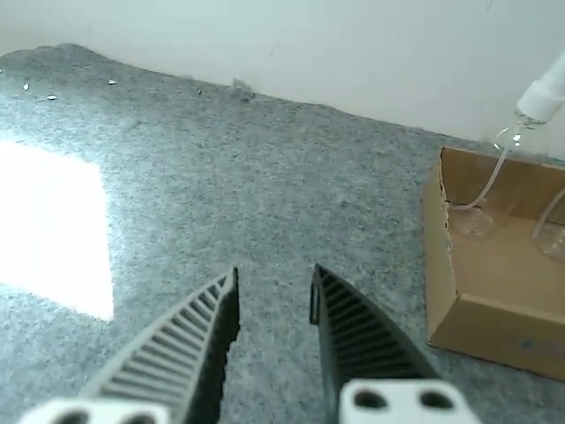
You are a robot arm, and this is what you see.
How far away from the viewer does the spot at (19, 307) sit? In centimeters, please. 27.9
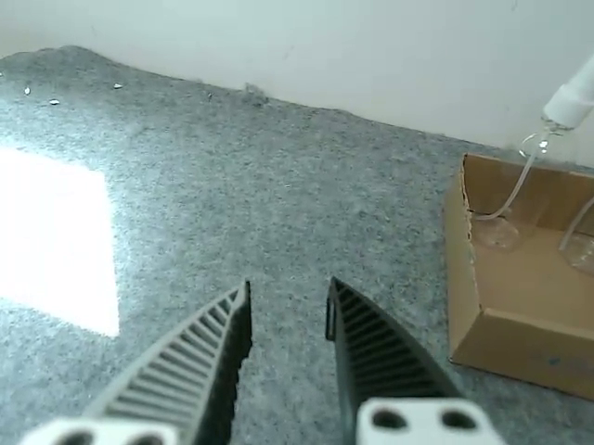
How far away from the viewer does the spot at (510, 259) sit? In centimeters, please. 36.7
